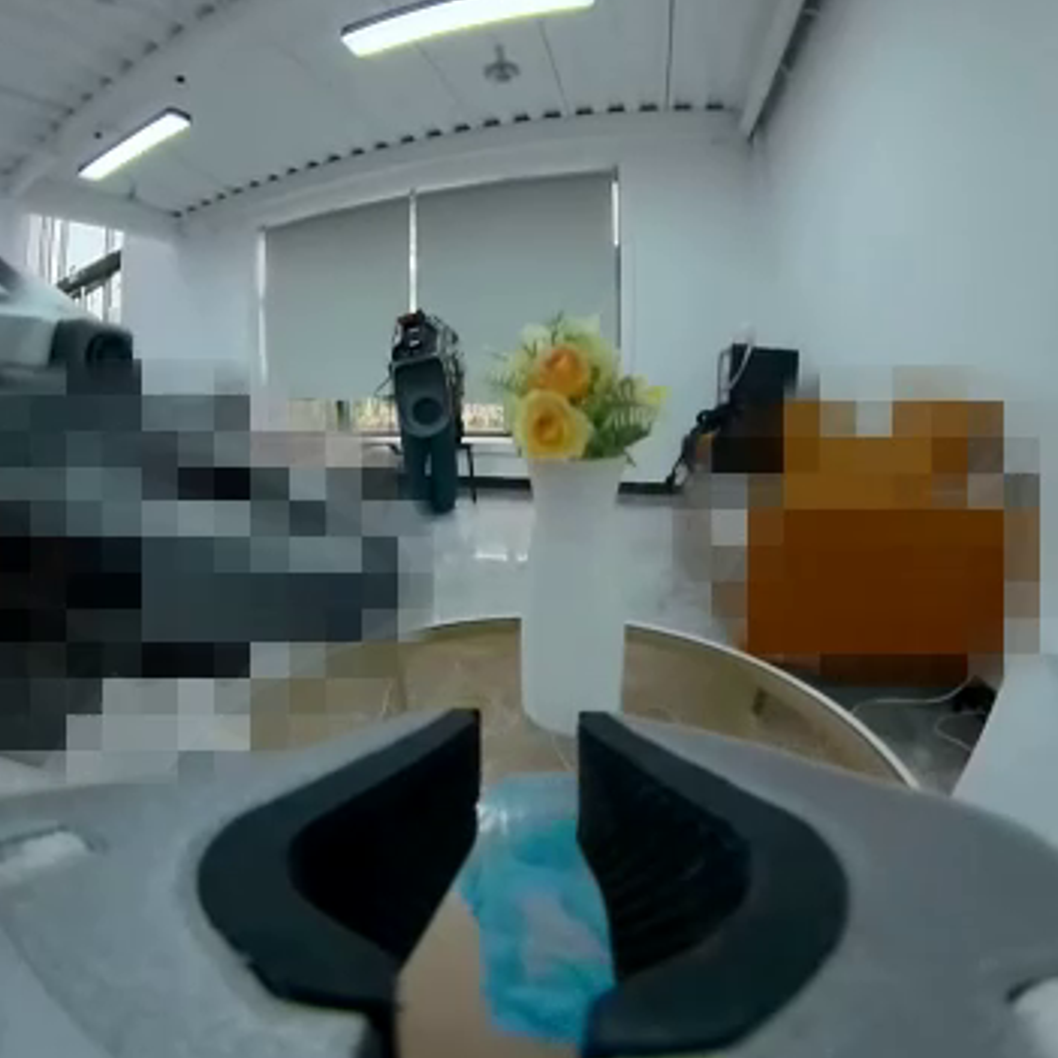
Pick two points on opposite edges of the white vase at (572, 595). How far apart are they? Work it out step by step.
Actual size ≈ 7.4 cm
Endpoints: (529, 595), (619, 597)
Size in pixels = √((619 − 529)² + (597 − 595)²) = 90 px
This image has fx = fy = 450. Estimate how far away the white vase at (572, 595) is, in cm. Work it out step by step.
Distance = focal length × actual size ÷ size in pixels = 450 × 7.4 ÷ 90 = 37.0 cm
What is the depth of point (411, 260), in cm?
373.7
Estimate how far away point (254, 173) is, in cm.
341.6
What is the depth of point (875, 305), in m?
1.527
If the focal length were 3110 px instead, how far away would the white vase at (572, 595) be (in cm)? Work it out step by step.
Distance = focal length × actual size ÷ size in pixels = 3110 × 7.4 ÷ 90 = 255.7 cm
